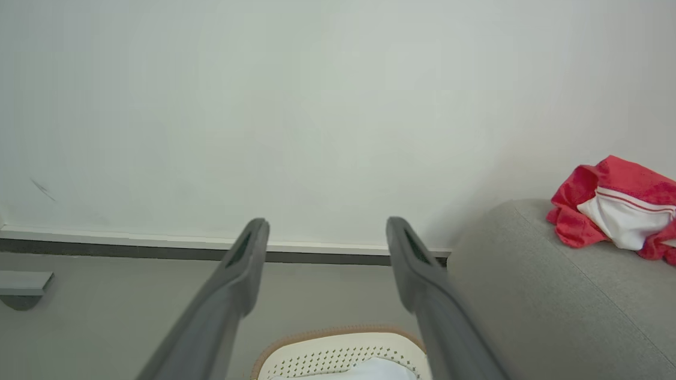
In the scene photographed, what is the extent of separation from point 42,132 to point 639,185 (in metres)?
1.042

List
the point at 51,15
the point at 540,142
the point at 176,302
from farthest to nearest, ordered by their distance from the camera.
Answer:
the point at 540,142 > the point at 176,302 > the point at 51,15

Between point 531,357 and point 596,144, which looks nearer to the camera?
point 531,357

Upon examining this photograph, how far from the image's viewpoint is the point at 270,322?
618mm

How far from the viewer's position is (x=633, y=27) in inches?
23.87

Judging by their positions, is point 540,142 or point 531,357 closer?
point 531,357

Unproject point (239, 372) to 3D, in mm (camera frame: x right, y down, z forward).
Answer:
(-182, 338, 511)

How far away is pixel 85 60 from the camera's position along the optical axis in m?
0.445

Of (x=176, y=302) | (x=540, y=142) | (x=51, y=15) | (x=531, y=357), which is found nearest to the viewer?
(x=51, y=15)

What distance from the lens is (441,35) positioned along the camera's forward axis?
546 mm

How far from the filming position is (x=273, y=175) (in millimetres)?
632

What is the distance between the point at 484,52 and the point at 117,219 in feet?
2.738

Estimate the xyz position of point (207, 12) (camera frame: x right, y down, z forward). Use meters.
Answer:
(-0.204, -0.279, 0.451)

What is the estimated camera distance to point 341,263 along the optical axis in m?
0.815

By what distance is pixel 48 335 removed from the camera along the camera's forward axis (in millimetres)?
474

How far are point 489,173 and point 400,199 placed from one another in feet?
0.758

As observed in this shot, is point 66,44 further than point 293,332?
No

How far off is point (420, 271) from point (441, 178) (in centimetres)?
69.0

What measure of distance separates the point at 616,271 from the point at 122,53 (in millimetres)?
862

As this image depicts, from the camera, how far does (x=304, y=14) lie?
483 mm

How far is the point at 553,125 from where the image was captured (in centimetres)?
70.9

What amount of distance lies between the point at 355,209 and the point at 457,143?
278 millimetres

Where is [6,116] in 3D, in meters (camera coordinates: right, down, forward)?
(-0.576, -0.130, 0.456)
